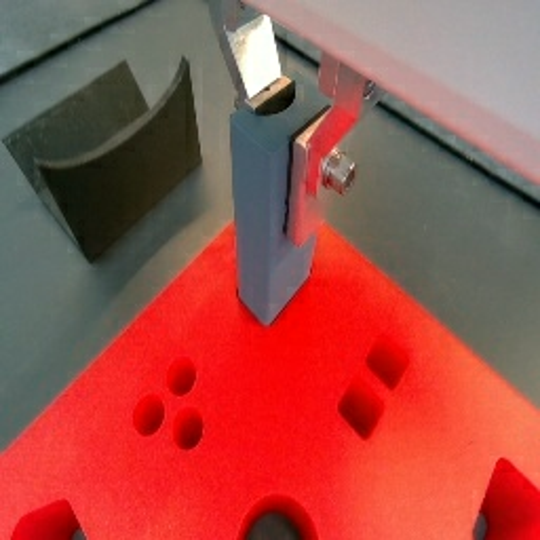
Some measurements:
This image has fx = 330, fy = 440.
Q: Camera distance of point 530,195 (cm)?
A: The camera is 28.6 cm from point 530,195.
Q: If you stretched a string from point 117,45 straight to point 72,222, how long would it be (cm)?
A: About 24.7 cm, straight-line.
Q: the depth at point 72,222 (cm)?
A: The depth is 22.8 cm.
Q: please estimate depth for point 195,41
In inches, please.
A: Around 15.6 in.
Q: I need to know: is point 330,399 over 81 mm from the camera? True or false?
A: True.
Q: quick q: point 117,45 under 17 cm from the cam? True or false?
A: False.
